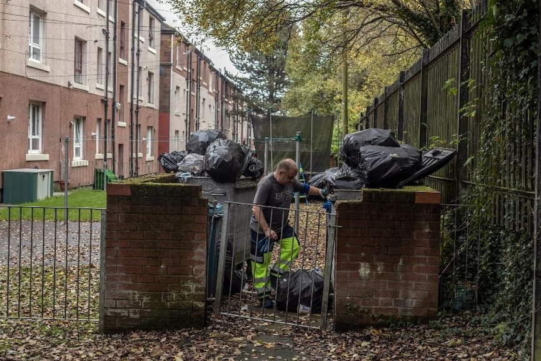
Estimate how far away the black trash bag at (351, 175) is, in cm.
713.3
